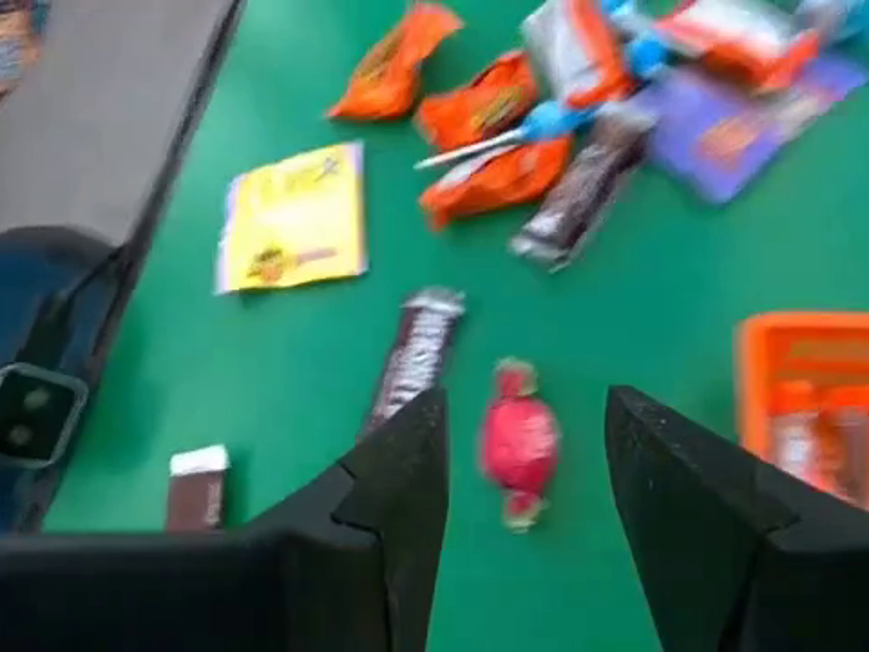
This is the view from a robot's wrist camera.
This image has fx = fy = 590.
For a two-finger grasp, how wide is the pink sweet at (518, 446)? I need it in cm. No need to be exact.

About 3 cm.

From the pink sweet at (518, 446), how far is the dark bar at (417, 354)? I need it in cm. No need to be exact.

About 7 cm.

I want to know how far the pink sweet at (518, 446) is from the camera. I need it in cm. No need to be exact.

About 23 cm.

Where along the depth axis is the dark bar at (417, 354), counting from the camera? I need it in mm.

About 267 mm.

